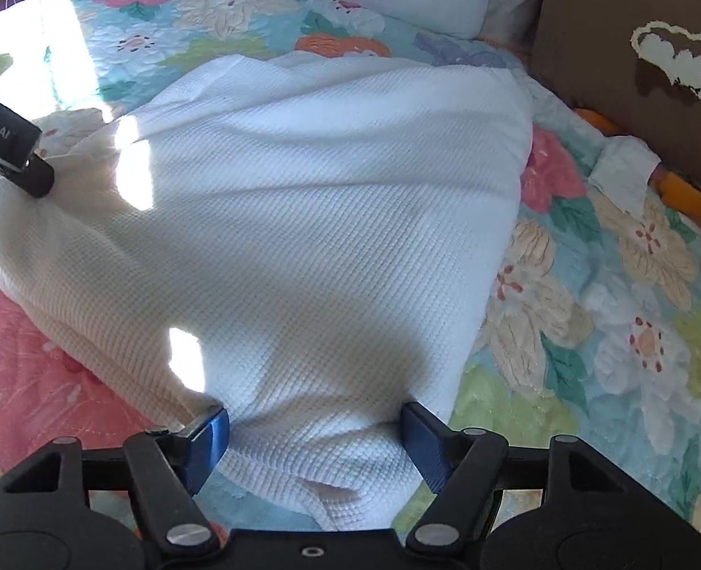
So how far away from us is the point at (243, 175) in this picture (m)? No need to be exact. 0.18 metres
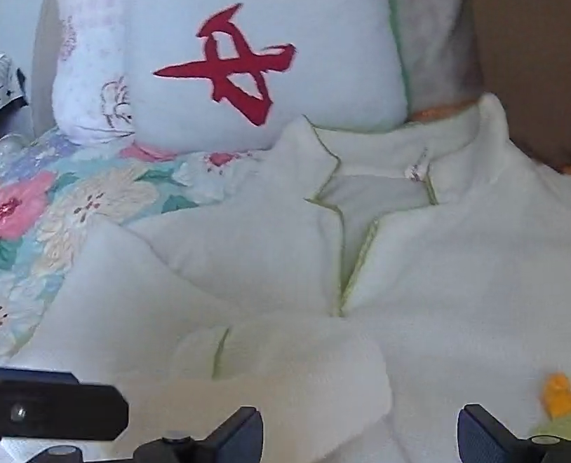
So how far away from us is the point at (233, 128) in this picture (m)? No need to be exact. 0.53 metres
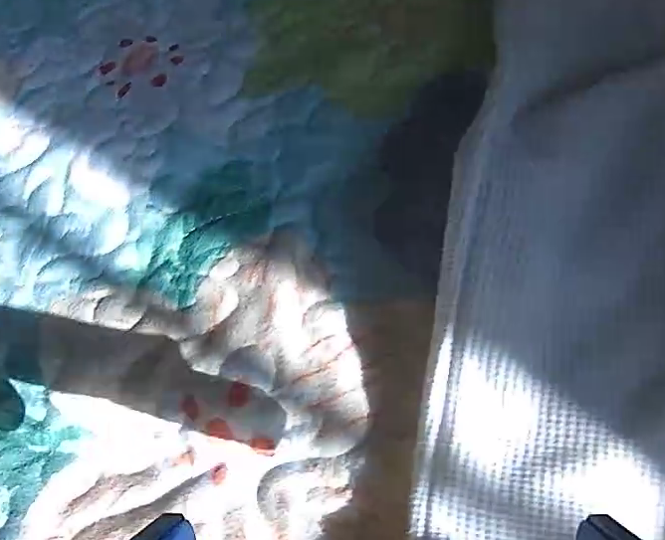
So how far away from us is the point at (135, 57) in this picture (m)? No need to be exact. 0.36 metres
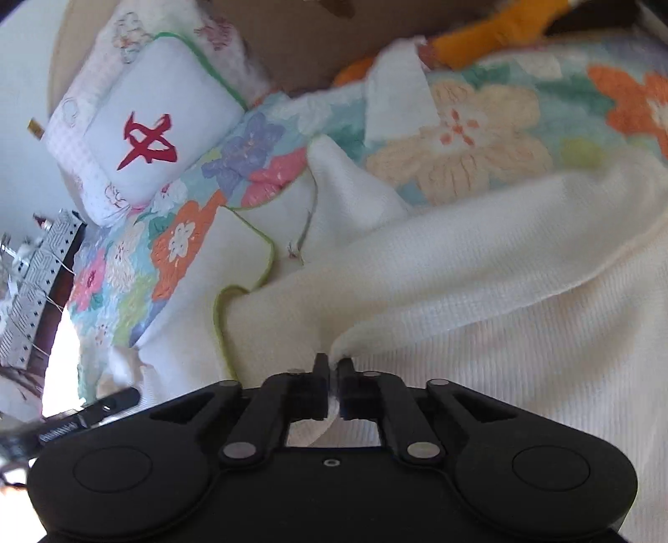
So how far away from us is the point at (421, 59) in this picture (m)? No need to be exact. 0.25 metres
